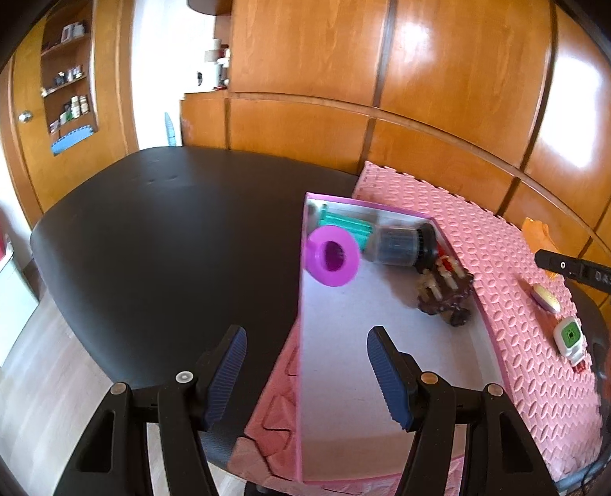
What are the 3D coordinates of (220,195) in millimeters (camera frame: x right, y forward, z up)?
(-154, 413, 98)

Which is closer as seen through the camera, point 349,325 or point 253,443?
point 253,443

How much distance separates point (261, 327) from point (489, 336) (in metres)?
0.227

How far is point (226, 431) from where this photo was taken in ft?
0.446

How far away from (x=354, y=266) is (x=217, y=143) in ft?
2.054

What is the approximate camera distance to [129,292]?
0.235 metres

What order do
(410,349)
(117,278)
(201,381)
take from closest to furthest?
1. (201,381)
2. (410,349)
3. (117,278)

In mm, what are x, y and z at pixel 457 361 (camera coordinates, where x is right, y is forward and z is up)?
(146, 177, -105)

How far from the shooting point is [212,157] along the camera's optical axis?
1.881 feet

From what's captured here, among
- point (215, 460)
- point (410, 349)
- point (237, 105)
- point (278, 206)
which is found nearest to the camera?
point (215, 460)

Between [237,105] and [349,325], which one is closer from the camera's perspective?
[349,325]

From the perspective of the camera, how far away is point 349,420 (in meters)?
0.136

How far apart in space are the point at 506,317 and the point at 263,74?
0.685 m

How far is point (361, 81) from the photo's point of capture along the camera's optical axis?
0.424 meters

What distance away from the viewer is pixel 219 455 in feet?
0.397

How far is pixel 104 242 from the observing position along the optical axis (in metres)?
0.300

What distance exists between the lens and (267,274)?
0.887ft

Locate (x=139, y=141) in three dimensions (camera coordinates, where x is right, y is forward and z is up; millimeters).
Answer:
(-1257, 1380, 840)

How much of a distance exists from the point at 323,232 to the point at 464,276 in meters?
0.141

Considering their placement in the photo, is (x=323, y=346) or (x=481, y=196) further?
(x=481, y=196)

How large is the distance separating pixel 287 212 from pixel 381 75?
1.215 feet

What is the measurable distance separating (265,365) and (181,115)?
32.56 inches

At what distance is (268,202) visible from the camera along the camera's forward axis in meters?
0.399
